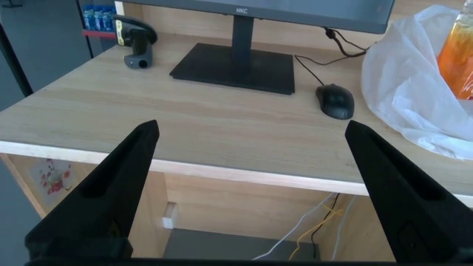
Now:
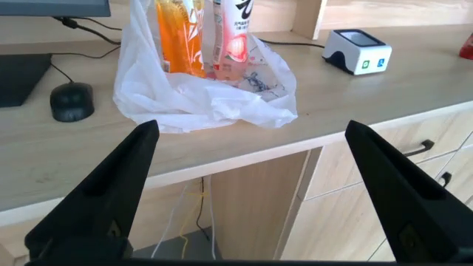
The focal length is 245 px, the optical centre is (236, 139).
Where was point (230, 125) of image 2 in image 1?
out of view
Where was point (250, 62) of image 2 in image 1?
out of view
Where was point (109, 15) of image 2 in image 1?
[382, 32]
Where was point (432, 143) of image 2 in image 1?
out of view
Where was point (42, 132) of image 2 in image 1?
[320, 122]
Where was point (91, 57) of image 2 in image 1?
[316, 62]
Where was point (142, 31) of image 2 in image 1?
[421, 52]
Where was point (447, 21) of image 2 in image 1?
out of view
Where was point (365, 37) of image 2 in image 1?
out of view
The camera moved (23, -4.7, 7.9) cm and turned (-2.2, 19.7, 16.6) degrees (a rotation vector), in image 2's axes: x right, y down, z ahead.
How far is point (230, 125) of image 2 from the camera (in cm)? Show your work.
In image 1: out of view, so can't triangulate
Depth by eye ≈ 34.3 cm
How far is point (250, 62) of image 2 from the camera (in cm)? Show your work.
In image 1: out of view, so can't triangulate
Depth by eye ≈ 49.1 cm
